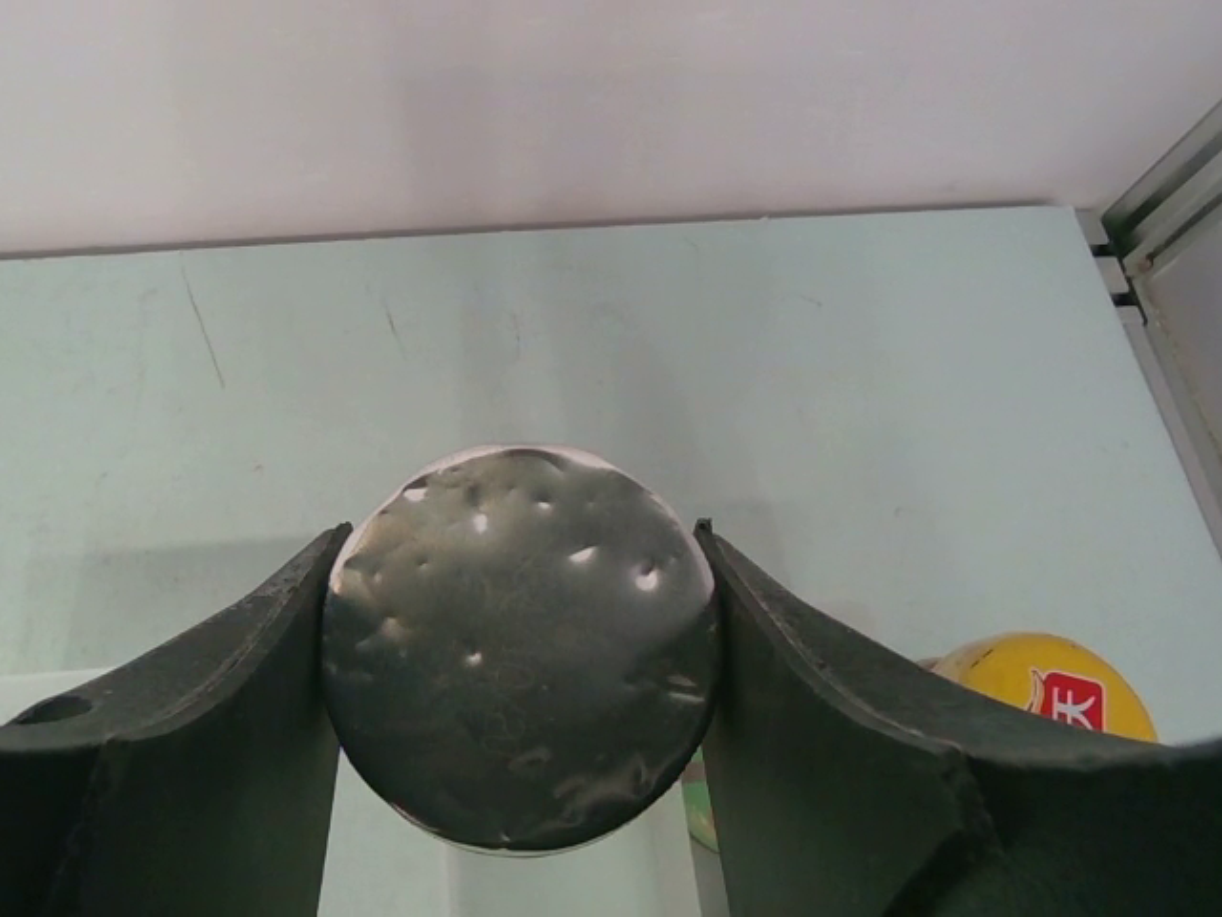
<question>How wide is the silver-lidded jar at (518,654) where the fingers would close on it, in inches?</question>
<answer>2.1 inches</answer>
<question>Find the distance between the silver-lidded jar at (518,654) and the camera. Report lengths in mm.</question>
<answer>111 millimeters</answer>
